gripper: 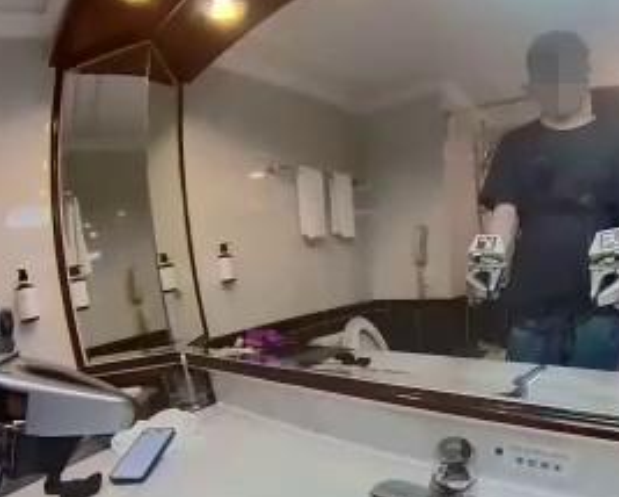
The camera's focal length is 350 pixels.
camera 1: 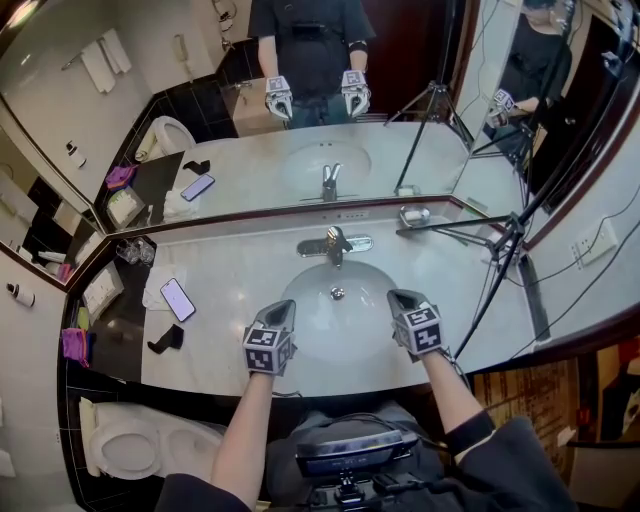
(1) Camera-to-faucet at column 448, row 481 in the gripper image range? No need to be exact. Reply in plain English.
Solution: 1 ft, roughly.
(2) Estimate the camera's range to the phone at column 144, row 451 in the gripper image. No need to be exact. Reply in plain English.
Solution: Estimated at 2 ft.
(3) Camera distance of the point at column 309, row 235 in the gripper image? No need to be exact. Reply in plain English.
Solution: Depth: 6 ft.
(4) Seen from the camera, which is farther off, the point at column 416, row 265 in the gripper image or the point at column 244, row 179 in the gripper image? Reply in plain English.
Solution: The point at column 416, row 265 in the gripper image lies farther out.
